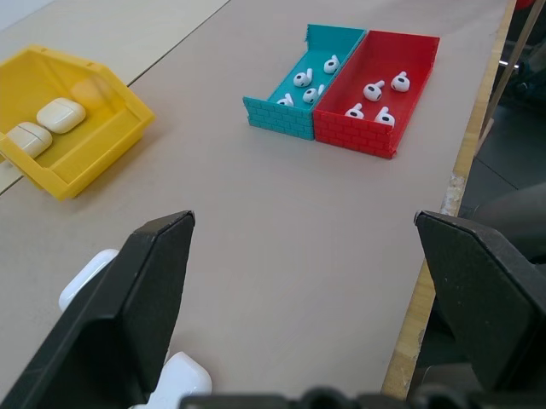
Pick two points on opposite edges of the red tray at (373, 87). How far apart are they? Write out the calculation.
True span ≈ 7.7 cm
Edge pixels: (339, 72), (415, 105)
Span in pixels = √((415 - 339)² + (105 - 72)²) = 83 px
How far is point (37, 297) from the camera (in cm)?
24.2
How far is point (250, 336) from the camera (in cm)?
20.2
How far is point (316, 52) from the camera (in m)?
0.378
